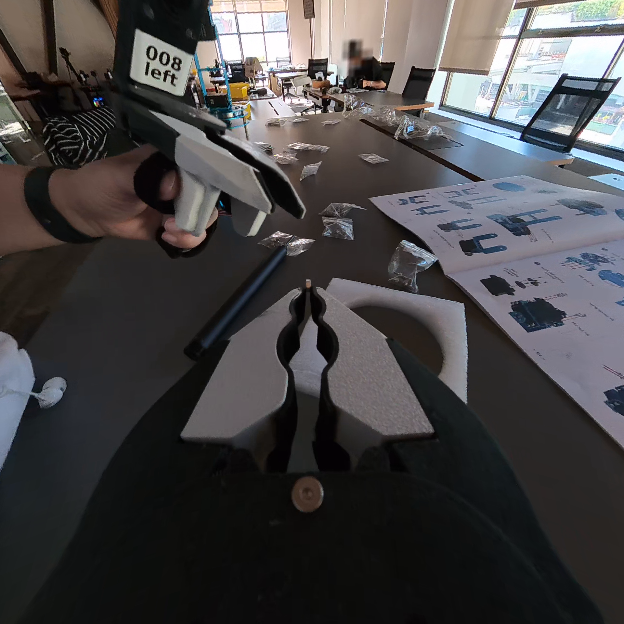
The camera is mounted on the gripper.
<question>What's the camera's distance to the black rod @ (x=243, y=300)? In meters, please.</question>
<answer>0.24 m</answer>
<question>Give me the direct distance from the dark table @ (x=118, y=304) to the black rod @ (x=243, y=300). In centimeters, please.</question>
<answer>13 cm</answer>
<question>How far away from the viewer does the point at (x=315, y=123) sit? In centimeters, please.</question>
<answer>82 cm</answer>
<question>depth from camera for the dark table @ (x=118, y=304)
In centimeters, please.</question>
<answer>26 cm</answer>
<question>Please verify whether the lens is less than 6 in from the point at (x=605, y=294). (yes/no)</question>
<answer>no</answer>
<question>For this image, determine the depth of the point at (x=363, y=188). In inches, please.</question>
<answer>17 in</answer>
